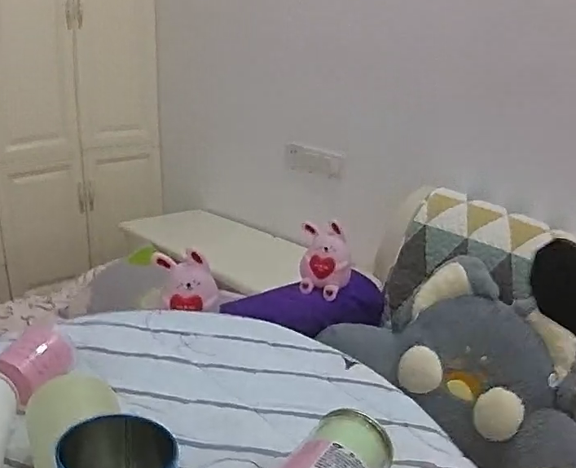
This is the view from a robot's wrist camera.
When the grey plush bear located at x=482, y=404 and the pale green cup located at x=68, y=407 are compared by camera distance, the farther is the grey plush bear.
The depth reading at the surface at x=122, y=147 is 216 centimeters.
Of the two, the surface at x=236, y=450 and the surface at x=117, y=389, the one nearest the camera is the surface at x=236, y=450.
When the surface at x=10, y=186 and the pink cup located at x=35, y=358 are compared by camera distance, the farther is the surface at x=10, y=186.
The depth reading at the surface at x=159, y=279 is 139 centimeters.
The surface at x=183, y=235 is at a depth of 178 centimeters.
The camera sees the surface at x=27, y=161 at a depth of 187 centimeters.
